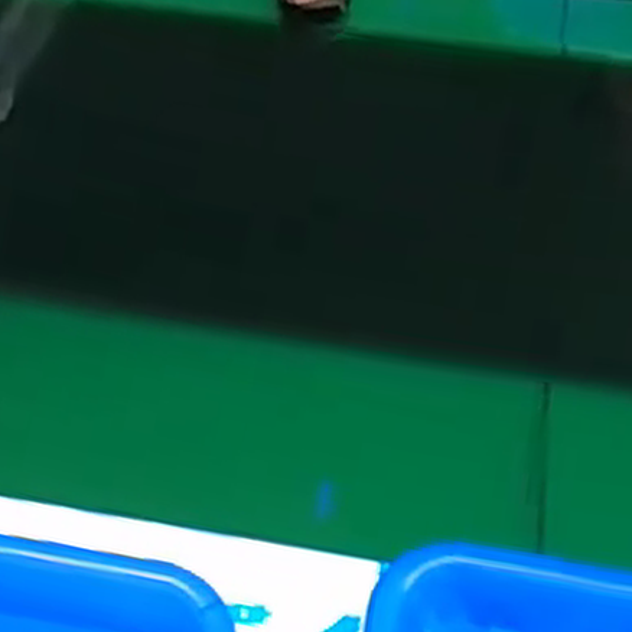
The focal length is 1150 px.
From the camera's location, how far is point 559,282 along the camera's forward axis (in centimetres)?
115.6

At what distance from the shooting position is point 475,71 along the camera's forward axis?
1097mm

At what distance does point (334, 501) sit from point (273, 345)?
165 mm

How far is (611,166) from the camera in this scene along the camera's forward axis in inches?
44.28

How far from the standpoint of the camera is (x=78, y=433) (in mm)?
1019

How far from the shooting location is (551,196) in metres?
1.132

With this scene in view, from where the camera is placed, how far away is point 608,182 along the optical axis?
44.50 inches

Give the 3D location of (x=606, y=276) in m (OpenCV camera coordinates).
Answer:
(0.285, -0.038, 1.156)

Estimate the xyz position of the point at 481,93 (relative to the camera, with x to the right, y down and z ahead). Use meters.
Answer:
(0.154, -0.209, 1.106)

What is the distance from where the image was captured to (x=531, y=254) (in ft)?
3.764

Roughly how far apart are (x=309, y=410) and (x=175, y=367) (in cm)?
15.1

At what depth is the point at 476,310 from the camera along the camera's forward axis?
1.158 metres

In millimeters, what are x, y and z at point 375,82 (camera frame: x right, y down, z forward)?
(56, -221, 1113)

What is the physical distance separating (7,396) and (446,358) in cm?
43.7

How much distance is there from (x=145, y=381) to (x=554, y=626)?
2.272ft

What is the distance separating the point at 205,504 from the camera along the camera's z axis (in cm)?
110.3
